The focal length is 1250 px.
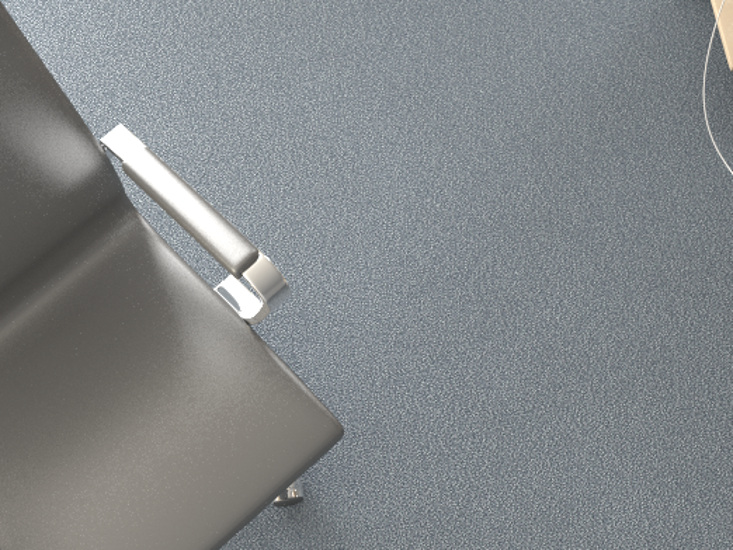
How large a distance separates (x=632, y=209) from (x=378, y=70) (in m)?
0.61

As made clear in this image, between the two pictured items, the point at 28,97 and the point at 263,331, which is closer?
the point at 28,97

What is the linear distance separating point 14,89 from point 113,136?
204 mm

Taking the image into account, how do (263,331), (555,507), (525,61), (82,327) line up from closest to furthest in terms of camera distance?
1. (82,327)
2. (555,507)
3. (263,331)
4. (525,61)

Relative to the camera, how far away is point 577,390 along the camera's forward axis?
235cm

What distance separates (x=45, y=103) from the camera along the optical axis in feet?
5.49

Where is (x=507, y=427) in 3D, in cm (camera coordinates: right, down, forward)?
(27, 29, 233)

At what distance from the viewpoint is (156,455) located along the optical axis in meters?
1.79

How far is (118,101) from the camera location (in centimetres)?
264

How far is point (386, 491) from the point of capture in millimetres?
2303

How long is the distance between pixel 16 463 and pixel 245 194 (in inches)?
34.9

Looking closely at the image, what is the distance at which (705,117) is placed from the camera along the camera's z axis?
2435 mm

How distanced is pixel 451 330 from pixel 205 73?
773 millimetres

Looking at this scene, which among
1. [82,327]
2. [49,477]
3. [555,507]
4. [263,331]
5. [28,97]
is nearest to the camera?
[28,97]

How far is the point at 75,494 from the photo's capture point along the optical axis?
1.78 metres

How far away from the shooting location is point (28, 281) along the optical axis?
192 cm

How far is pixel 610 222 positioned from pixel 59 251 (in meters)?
1.11

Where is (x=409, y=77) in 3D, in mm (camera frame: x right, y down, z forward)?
(90, -412, 2620)

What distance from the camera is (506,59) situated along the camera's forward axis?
8.61 feet

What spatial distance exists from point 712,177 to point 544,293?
425mm

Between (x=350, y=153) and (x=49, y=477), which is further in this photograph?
(x=350, y=153)

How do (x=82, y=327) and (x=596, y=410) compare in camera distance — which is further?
(x=596, y=410)

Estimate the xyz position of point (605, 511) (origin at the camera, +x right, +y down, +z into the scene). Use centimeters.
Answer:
(44, 43, 227)
